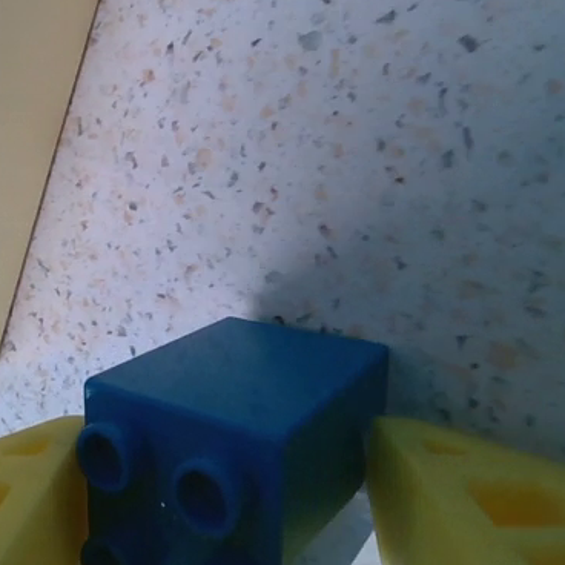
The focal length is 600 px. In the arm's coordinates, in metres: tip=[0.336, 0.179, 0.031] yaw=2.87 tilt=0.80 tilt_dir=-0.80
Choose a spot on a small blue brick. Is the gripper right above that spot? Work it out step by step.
Small blue brick: pixel (220, 455)
Going straight down, the gripper lands at: (233, 445)
Offset right in the image: about 0.011 m (as if seen from straight overhead; perspective puts the point's pixel left of the landing spot)
Offset up in the image: about 0.007 m
Image right, in the arm's axes = (cos(yaw), sin(yaw)) = (cos(2.87), sin(2.87)) = (-0.963, 0.268)
Image up, in the arm's axes = (-sin(yaw), cos(yaw)) = (-0.268, -0.963)
Move = offset right * image right + offset up * image up = 0.011 * (-0.963, 0.268) + 0.007 * (-0.268, -0.963) = (-0.012, -0.004) m
Goal = tip + move = (0.336, 0.179) + (-0.012, -0.004) = (0.324, 0.175) m
Length of the move = sqrt((-0.012)^2 + (-0.004)^2) = 0.013 m
Lined up (within 0.02 m)? 0.013 < 0.02, so yes
